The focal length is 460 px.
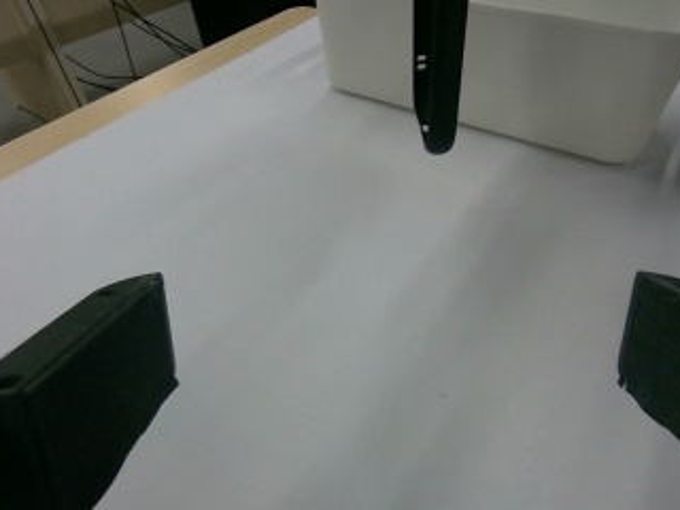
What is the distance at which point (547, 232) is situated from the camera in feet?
0.93

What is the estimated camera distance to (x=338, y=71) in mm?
402

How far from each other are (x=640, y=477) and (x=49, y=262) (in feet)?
1.09

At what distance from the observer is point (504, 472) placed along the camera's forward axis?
186 millimetres

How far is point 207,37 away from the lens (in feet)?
4.95

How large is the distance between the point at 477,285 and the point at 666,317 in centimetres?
18.0

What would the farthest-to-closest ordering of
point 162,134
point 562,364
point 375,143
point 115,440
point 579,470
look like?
1. point 162,134
2. point 375,143
3. point 562,364
4. point 579,470
5. point 115,440

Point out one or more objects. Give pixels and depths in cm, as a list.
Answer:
- white tub (547, 86): 30.7 cm
- case (436, 73): 16.5 cm

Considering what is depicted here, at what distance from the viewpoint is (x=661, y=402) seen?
0.08 meters

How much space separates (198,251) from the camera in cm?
29.0

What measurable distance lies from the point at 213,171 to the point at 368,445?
23.7cm

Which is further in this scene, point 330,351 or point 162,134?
point 162,134

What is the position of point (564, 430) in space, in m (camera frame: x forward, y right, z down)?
(0.197, 0.098, 0.077)

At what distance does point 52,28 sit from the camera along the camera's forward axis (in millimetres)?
1451

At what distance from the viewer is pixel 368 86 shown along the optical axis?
15.55 inches

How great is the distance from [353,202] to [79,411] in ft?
0.85

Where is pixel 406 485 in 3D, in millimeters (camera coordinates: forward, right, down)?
(185, 27, 94)

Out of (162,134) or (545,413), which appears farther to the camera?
(162,134)
